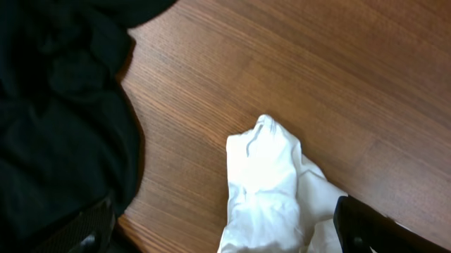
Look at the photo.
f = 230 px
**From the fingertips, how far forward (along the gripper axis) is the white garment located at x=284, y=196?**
Counting only the direction the gripper points, the white garment located at x=284, y=196 is ahead of the jaw tips by 0.098 m.

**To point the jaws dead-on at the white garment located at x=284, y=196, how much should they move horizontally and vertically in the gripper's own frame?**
The in-plane displacement from the gripper axis to the white garment located at x=284, y=196 amounts to 0.057 m to the right and 0.085 m down.

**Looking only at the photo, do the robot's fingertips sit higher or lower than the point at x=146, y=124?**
In the photo, the robot's fingertips appear lower than the point at x=146, y=124.

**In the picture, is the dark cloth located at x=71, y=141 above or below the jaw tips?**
In the picture, the dark cloth located at x=71, y=141 is above the jaw tips.

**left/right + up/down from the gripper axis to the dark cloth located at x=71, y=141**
The in-plane displacement from the gripper axis to the dark cloth located at x=71, y=141 amounts to 0.154 m to the left and 0.041 m down.

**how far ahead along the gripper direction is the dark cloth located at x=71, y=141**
Depth-wise, along the approach, the dark cloth located at x=71, y=141 lies in front of the fingers by 0.127 m.

